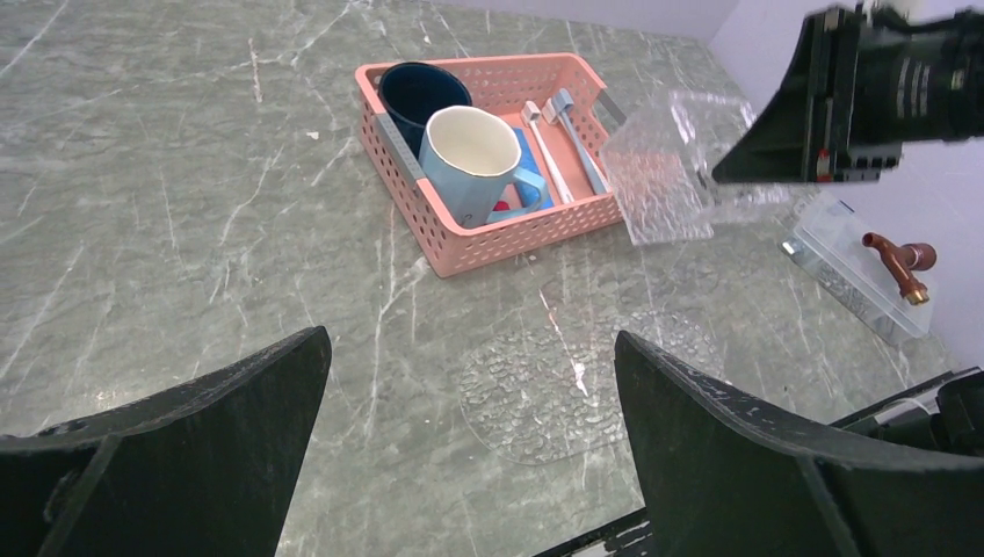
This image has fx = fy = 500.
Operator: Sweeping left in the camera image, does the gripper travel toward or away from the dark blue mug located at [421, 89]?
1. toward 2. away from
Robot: 1.
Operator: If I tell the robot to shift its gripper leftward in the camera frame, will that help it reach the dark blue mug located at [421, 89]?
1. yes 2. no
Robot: 1.
